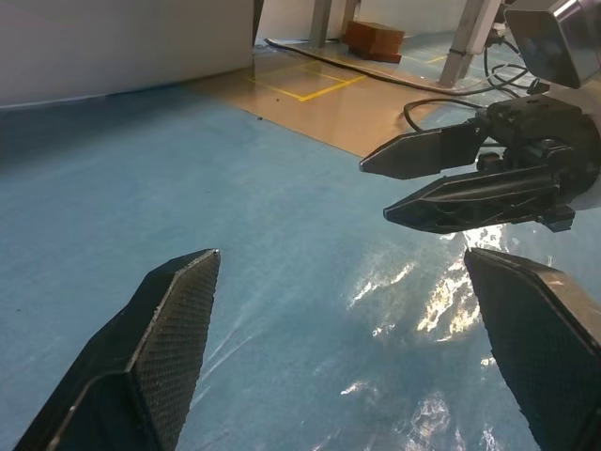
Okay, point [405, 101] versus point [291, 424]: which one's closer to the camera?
point [291, 424]
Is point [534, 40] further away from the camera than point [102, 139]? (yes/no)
no
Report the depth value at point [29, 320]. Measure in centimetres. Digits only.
19.6
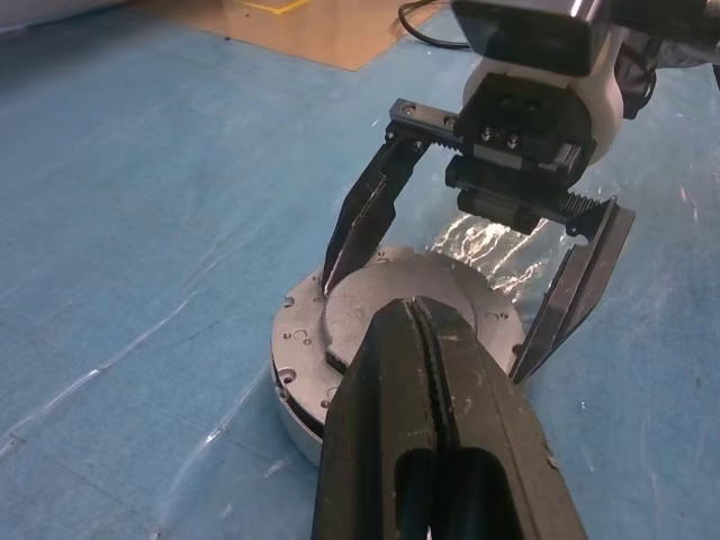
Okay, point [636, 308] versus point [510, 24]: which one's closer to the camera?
point [510, 24]
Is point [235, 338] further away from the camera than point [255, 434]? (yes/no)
yes
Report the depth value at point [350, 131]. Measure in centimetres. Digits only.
34.7
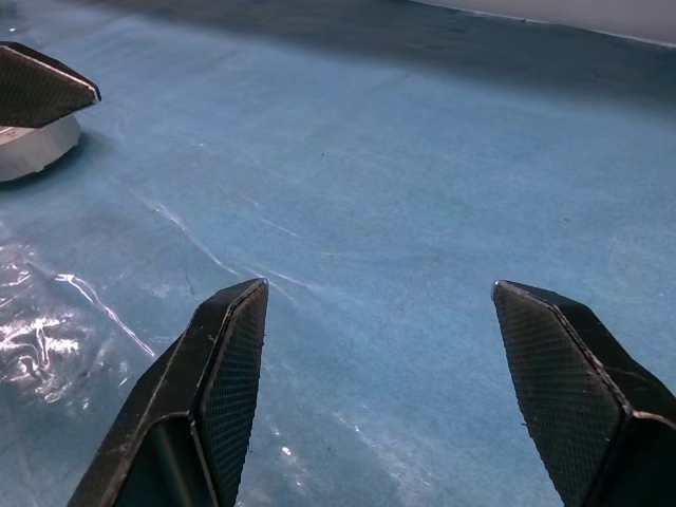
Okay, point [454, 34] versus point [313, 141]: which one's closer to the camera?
point [313, 141]
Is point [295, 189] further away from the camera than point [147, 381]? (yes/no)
yes
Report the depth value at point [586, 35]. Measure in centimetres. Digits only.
38.3
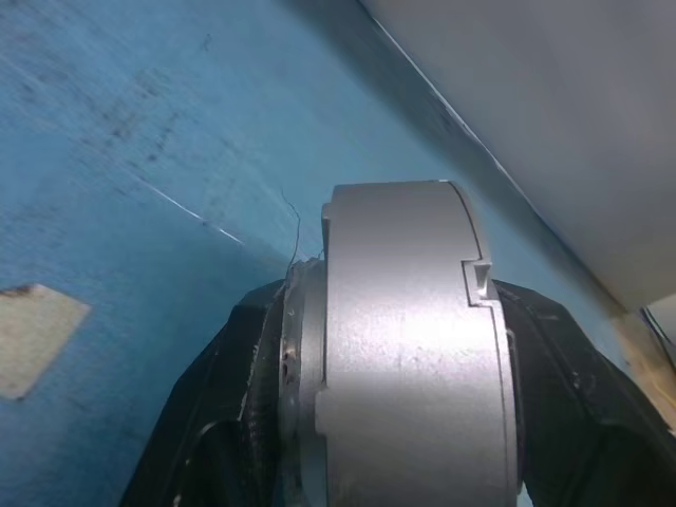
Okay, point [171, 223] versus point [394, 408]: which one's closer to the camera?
point [394, 408]
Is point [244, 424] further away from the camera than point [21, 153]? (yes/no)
no
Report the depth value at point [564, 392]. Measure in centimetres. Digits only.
6.4
